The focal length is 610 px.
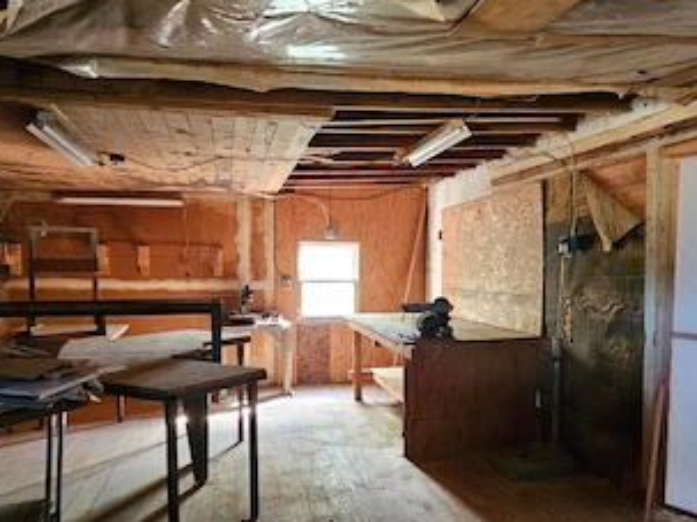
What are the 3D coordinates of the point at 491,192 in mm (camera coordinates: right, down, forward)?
(1312, -600, 5473)

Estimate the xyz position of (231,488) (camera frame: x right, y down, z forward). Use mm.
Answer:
(-699, 1419, 3801)

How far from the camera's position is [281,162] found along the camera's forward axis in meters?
4.77

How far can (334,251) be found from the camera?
294 inches

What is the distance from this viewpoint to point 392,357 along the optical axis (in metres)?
7.24

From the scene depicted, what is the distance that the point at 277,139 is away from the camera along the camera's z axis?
12.9 feet

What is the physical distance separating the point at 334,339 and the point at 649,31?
5.60 meters

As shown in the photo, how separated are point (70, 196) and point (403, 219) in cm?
356

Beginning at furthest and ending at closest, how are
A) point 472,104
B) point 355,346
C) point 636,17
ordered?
1. point 355,346
2. point 472,104
3. point 636,17

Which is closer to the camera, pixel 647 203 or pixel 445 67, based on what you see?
pixel 445 67

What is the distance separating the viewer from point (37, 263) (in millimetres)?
6786

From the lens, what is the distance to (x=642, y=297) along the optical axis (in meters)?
3.37

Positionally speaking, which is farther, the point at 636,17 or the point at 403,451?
the point at 403,451

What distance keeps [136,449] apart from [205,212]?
3.04m

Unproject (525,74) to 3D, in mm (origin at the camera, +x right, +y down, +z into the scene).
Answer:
(773, -785, 2626)

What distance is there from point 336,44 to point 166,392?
1.58 metres

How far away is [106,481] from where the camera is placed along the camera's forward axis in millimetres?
4040

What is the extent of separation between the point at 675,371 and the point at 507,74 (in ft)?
6.01

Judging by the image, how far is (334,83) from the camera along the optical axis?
281 cm

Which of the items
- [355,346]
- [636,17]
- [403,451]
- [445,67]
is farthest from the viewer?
[355,346]

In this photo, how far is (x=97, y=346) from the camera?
12.9 ft

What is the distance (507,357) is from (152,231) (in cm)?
428

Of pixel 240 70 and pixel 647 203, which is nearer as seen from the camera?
pixel 240 70
